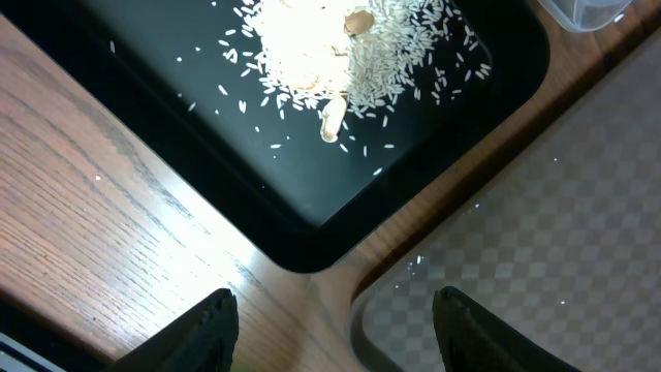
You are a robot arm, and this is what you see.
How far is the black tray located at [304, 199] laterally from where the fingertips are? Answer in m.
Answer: left by 0.019 metres
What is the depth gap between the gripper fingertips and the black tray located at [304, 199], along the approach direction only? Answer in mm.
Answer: 126 millimetres
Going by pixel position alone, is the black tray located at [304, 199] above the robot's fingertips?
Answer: yes
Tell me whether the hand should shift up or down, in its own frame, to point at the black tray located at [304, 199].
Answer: down
